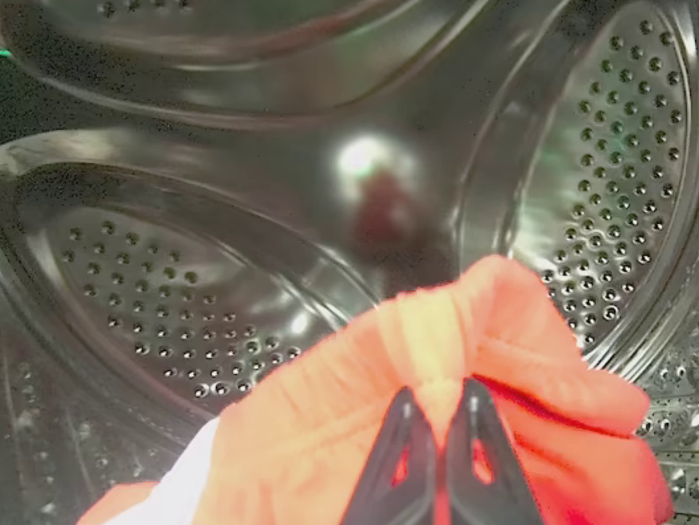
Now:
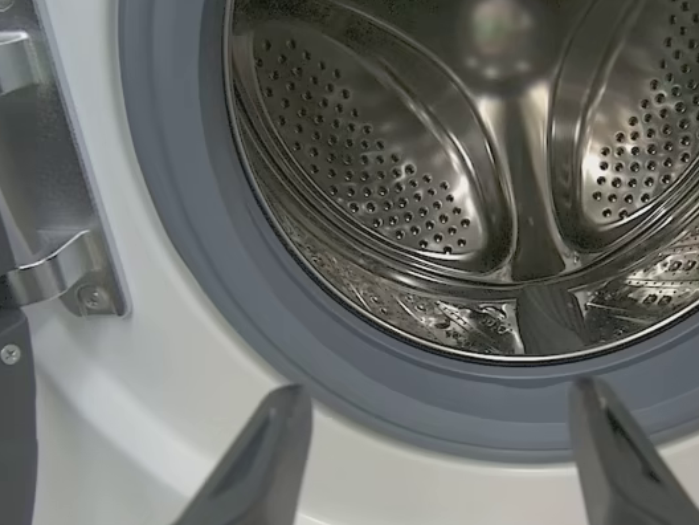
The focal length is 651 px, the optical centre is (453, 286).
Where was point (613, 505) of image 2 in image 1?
on the gripper
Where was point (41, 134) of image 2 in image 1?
out of view
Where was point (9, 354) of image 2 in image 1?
out of view
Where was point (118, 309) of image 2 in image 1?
out of view
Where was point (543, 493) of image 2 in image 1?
out of view
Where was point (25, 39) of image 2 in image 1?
out of view
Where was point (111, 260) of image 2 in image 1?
out of view
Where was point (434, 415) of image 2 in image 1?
out of view
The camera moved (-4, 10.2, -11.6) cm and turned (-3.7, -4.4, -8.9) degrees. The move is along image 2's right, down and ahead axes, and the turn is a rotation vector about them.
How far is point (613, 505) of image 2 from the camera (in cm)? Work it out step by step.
Match in image 1: it moves with the camera, so can't triangulate
Estimated depth: about 7.9 cm
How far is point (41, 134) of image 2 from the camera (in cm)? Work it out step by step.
Match in image 1: out of view, so can't triangulate
Estimated depth: about 22.2 cm
